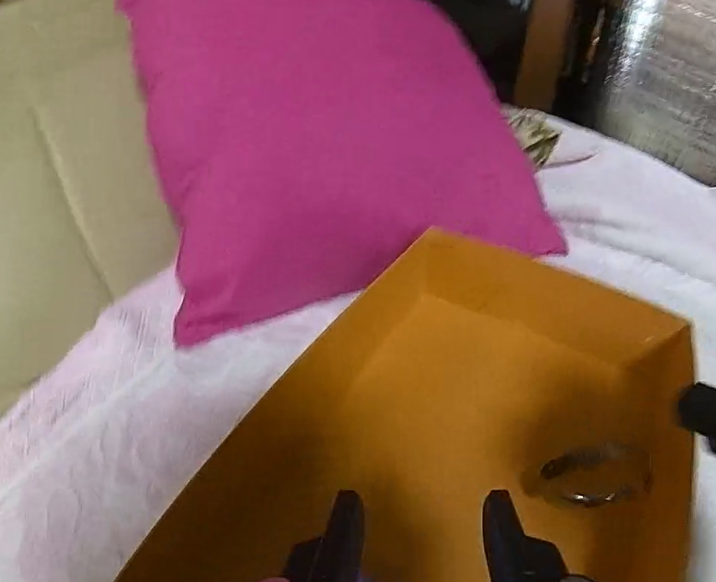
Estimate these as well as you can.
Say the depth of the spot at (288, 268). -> Estimated at 0.321 m.
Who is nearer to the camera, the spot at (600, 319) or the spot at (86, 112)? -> I'd say the spot at (600, 319).
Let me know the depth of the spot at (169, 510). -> Looks like 0.151 m.
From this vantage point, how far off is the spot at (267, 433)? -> Roughly 0.206 m from the viewpoint.
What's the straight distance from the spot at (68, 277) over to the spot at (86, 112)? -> roughly 0.148 m
